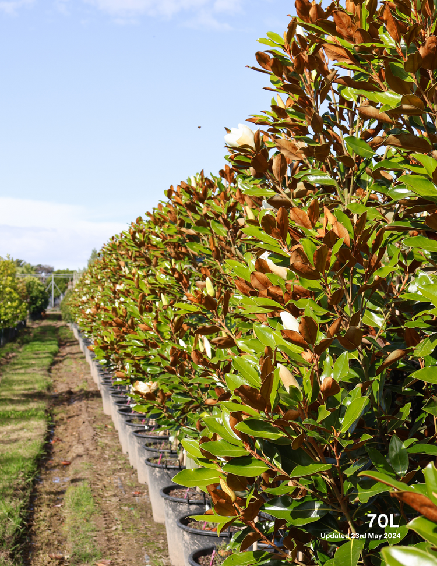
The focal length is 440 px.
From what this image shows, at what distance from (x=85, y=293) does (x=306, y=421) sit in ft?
42.3

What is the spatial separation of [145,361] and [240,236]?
1.37m

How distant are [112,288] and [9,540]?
366 cm

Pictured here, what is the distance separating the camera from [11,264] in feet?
73.9

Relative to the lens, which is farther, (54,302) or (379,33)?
(54,302)

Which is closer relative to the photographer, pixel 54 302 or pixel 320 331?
pixel 320 331

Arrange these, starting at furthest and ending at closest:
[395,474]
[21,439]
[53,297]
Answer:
[53,297], [21,439], [395,474]

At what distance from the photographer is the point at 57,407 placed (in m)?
8.74

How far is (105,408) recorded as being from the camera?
27.2 feet

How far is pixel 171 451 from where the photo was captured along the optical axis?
4.30m

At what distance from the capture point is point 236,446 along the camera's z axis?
45.3 inches

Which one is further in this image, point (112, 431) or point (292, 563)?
point (112, 431)

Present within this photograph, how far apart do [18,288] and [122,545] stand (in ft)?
72.9

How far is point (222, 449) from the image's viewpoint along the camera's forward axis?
1.12m

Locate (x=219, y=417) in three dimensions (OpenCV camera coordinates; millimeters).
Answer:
(5, 456, 1485)

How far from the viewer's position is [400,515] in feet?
3.80

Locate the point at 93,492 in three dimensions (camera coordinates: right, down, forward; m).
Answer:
(-1.42, 2.38, 4.98)

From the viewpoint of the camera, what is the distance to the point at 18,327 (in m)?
24.1

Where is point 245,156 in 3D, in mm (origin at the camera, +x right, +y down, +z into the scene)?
(106, -492, 1706)

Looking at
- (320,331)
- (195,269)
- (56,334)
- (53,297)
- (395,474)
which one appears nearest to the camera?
(395,474)

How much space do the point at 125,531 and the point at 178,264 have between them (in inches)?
104

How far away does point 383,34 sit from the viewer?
132 cm

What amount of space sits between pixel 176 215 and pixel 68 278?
47.6 meters
